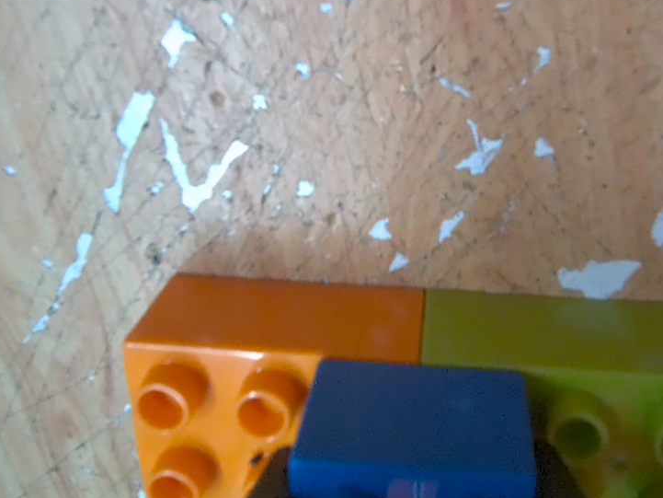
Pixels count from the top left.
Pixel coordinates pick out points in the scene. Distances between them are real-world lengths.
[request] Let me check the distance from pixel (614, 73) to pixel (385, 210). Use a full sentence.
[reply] The straight-line distance between pixel (614, 73) and pixel (385, 210) is 4.4 cm.
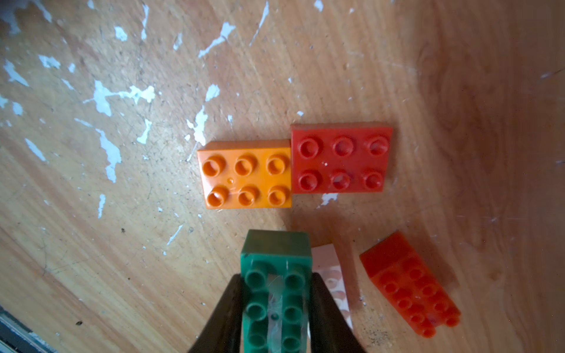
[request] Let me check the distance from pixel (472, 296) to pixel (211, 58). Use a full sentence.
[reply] The straight-line distance between pixel (472, 296) and pixel (211, 58) is 23.8 cm.
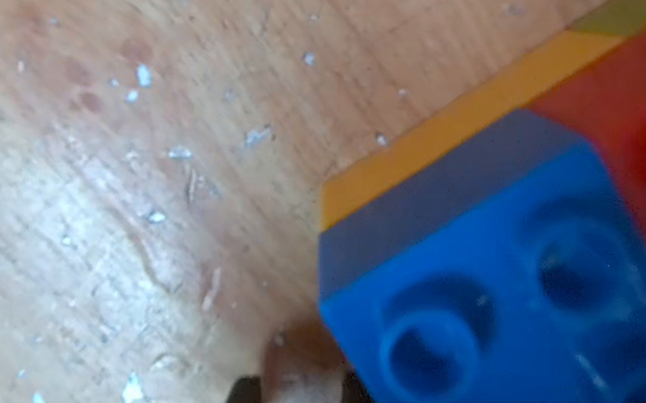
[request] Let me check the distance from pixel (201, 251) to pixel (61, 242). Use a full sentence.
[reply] The straight-line distance between pixel (201, 251) and pixel (61, 242) is 2.6 cm.
